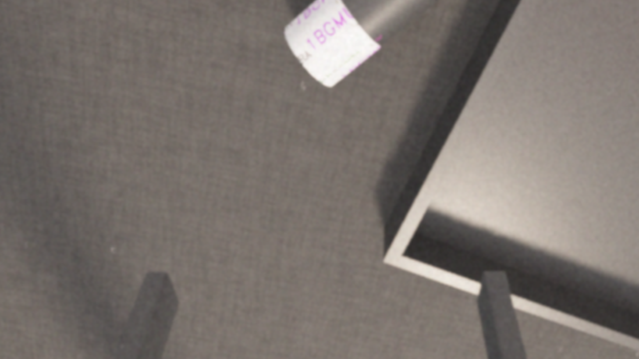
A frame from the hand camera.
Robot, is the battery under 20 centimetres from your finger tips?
yep

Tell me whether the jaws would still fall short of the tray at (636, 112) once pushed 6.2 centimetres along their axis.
yep

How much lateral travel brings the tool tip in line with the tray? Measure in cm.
14.7 to the right

